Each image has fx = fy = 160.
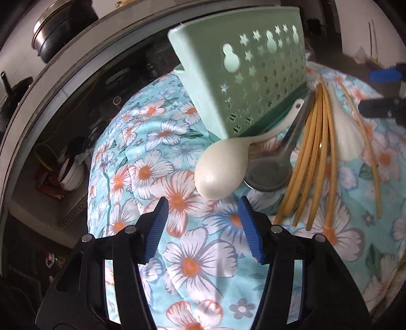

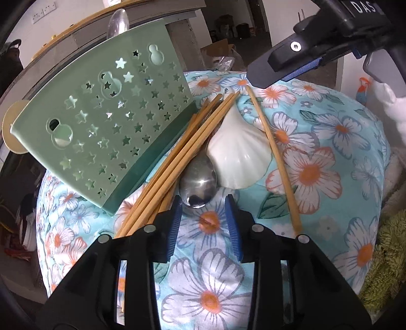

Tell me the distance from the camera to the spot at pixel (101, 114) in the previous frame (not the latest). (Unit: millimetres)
639 mm

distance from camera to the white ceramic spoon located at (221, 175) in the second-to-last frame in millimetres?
130 mm

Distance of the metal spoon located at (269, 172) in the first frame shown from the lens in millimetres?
133 mm

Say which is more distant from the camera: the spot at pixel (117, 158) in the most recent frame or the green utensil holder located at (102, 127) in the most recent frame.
the spot at pixel (117, 158) in the most recent frame

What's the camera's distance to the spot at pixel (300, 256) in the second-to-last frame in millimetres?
57 mm

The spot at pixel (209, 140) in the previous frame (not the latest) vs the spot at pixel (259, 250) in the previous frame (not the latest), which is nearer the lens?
the spot at pixel (259, 250) in the previous frame (not the latest)

